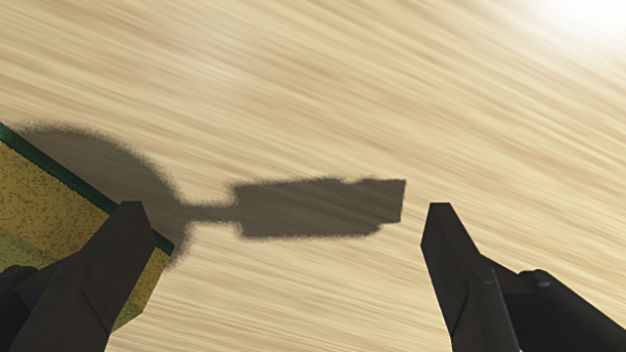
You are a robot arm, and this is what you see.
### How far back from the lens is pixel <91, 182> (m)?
Roughly 0.142 m

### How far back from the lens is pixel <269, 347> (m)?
Roughly 0.205 m

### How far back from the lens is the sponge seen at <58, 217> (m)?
Roughly 0.125 m

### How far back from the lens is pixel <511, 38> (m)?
Roughly 0.107 m

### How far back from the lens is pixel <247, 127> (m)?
Roughly 0.127 m

